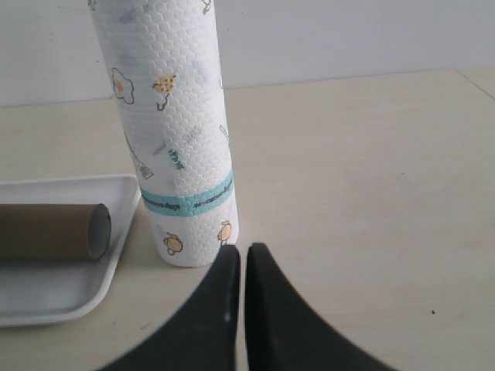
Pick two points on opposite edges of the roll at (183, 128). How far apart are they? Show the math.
True size ≈ 7.7 cm
Endpoints: (125, 135), (226, 124)
Apparent size = √((226 − 125)² + (135 − 124)²) = 102 px
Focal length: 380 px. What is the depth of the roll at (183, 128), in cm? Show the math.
Distance from the camera = focal length × true size ÷ apparent size = 380 × 7.7 ÷ 102 = 28.7 cm
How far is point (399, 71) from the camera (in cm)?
66.9
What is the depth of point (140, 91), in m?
0.254
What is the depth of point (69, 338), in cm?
30.0
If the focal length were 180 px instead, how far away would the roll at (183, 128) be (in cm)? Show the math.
Distance from the camera = focal length × true size ÷ apparent size = 180 × 7.7 ÷ 102 = 13.6 cm
